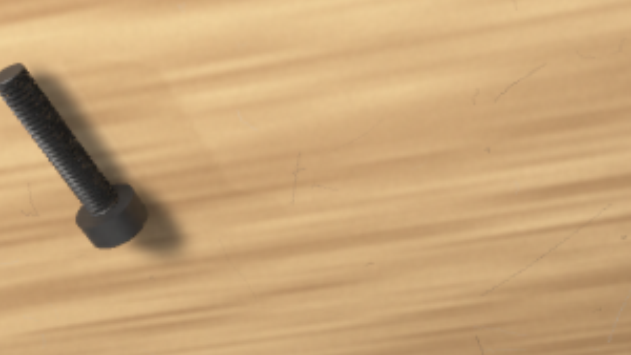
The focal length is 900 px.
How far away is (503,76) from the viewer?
0.145m

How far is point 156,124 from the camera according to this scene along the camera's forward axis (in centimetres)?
15.6

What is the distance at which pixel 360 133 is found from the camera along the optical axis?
154 millimetres

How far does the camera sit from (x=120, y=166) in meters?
0.162

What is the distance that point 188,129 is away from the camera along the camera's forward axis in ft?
0.512

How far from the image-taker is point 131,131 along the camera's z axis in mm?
157

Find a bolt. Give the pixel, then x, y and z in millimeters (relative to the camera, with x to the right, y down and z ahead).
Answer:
(99,198), at (-37, 4, 156)

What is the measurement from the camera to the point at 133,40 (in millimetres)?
146

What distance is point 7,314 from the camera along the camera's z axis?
7.37 inches
